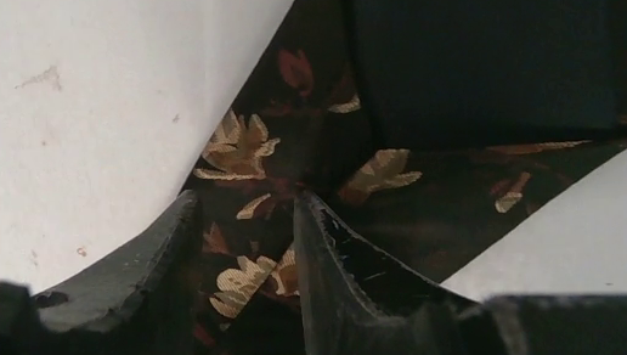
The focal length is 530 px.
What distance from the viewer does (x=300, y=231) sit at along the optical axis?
0.145m

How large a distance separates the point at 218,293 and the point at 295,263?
3.4 centimetres

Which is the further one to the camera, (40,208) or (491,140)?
(40,208)

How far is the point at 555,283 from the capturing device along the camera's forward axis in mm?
147

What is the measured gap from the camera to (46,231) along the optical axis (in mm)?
201

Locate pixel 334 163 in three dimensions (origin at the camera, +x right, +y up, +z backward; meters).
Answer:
(0.005, 0.004, -0.145)

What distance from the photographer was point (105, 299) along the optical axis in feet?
0.240

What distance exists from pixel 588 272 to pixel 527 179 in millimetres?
31

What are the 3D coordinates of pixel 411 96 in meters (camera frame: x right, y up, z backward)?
(0.023, 0.020, -0.130)

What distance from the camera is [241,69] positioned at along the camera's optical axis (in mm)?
144

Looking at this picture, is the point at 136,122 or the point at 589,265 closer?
the point at 589,265

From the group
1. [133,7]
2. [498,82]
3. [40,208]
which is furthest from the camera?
[40,208]

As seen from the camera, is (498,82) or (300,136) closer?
(498,82)

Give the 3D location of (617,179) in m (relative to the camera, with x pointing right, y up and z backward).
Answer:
(0.070, 0.000, -0.131)

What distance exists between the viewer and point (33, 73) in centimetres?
16.6

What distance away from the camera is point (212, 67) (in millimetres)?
146

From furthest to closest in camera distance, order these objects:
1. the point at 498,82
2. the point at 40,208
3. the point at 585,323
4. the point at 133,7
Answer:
the point at 40,208 > the point at 133,7 > the point at 498,82 > the point at 585,323

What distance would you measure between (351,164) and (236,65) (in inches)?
1.66

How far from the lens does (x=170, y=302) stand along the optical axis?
101 millimetres

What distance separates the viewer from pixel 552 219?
0.139m

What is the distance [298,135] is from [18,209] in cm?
13.0

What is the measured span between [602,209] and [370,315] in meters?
0.093

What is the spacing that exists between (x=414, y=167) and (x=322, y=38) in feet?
0.133
